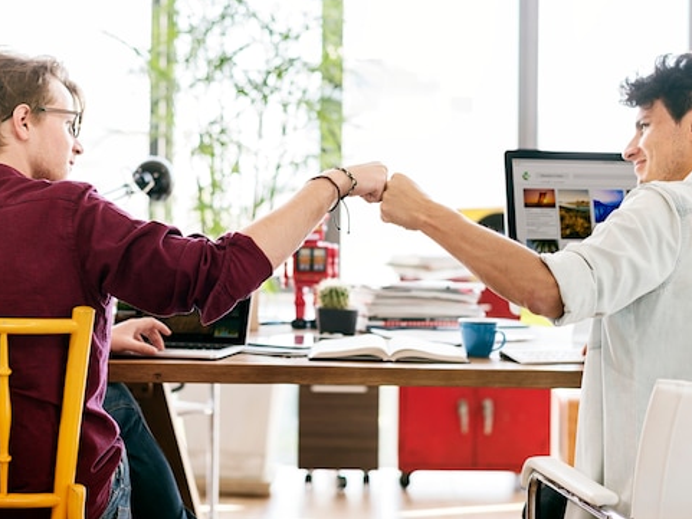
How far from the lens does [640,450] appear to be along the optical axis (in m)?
1.33

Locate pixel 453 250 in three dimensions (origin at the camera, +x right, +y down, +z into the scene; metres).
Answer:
(0.19, -0.01, 1.67)

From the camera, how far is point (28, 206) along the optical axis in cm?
149

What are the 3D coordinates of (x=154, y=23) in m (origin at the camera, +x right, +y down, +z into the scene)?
(-0.91, -1.13, 4.67)

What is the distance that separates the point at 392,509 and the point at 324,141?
174 cm

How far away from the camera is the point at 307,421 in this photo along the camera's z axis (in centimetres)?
393

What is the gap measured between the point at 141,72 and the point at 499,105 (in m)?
1.76

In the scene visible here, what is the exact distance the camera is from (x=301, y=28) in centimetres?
453

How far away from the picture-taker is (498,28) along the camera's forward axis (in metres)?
4.85

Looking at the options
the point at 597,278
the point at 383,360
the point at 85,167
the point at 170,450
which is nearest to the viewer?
the point at 597,278

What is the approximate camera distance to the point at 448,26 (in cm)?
475

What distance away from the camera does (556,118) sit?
15.9 feet

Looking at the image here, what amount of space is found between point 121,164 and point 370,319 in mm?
2367

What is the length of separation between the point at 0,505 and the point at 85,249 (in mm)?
403

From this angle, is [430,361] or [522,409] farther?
[522,409]

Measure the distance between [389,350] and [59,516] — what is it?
31.4 inches

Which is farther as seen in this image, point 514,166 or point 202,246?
point 514,166

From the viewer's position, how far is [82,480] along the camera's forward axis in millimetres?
1578

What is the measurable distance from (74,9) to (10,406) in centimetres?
366

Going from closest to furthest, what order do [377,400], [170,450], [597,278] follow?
[597,278], [170,450], [377,400]

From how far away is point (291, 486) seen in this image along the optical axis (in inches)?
160

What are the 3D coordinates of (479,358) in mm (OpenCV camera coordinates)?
(292, 217, 2121)

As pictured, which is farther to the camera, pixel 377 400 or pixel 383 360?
pixel 377 400
